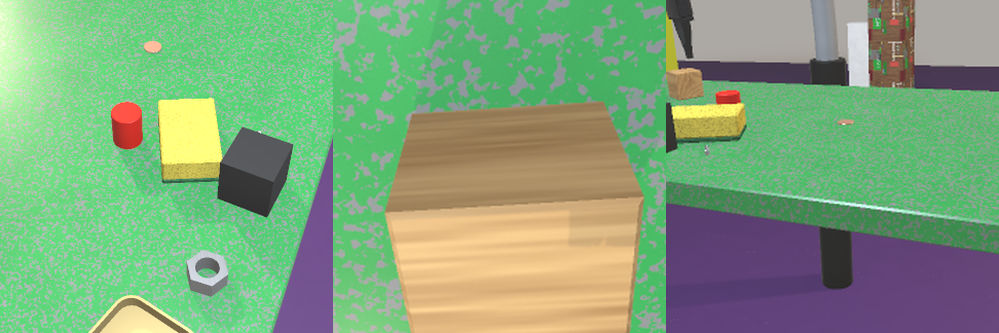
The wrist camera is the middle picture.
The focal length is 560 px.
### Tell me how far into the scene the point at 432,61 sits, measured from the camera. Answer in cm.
Approximately 14.5 centimeters.

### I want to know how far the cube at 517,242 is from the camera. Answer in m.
Roughly 0.110 meters from the viewpoint.

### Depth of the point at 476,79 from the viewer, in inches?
5.8 inches.

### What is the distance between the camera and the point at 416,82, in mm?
It's roughly 147 millimeters from the lens.

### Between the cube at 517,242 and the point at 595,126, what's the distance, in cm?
4.0 centimeters

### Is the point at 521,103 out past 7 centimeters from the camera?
yes

